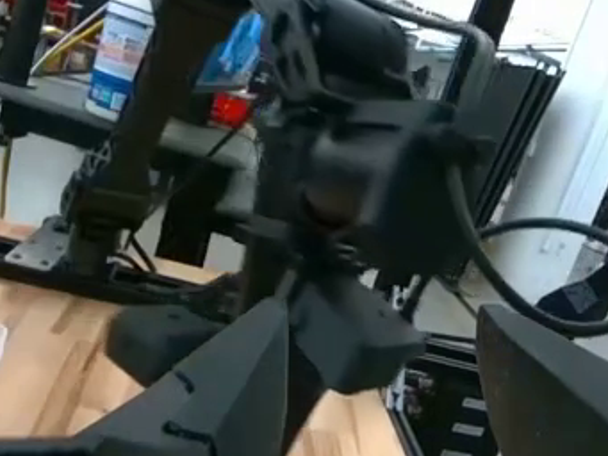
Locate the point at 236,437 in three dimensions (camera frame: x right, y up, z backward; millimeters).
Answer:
(-8, -25, -69)

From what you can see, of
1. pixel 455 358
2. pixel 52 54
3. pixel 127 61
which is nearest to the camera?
pixel 455 358

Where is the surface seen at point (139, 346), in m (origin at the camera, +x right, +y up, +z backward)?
(-0.074, -0.054, -0.265)

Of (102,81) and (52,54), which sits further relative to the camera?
(52,54)

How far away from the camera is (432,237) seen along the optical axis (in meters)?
0.248

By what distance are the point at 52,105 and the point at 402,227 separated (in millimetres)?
857

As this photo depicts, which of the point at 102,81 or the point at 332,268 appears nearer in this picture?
the point at 332,268

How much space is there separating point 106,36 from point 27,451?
97.9 cm

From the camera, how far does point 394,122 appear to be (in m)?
0.242

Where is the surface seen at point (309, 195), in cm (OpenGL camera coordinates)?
(0.3, 1.6, -27.9)

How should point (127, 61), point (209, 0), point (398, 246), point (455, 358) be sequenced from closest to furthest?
point (398, 246)
point (209, 0)
point (455, 358)
point (127, 61)

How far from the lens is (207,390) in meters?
0.071

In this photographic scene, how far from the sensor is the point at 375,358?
25.7 cm

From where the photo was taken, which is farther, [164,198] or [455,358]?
[164,198]

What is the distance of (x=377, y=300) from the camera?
29.0cm

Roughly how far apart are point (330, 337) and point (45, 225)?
1.946 ft

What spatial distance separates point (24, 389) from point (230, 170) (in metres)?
0.571

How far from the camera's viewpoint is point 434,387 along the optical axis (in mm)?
747

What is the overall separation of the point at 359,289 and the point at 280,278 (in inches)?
1.62

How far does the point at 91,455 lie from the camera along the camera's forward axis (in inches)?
1.46

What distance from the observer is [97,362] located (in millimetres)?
554

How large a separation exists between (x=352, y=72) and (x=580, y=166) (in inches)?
142.92

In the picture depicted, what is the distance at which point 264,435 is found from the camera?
85 mm
